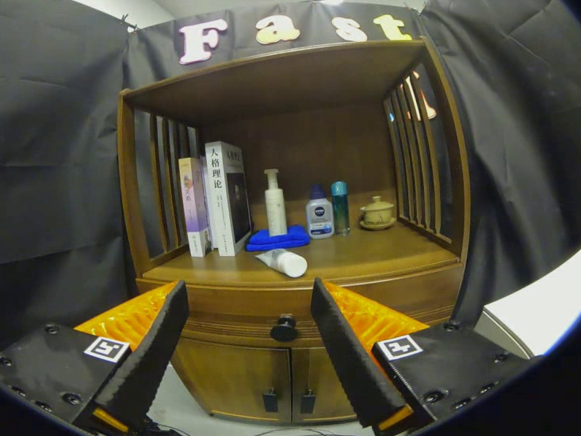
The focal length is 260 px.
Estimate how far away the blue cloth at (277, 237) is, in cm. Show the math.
Physical size ≈ 12.7 cm
Edge pixels: (248, 242), (307, 234)
Size in pixels = √((307 - 248)² + (242 - 234)²) = 60 px
Depth = focal length · physical size / size in pixels = 260 · 12.7 / 60 = 55.0 cm
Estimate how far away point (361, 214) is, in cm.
63.5
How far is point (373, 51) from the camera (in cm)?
33.4
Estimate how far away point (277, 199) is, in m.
0.592
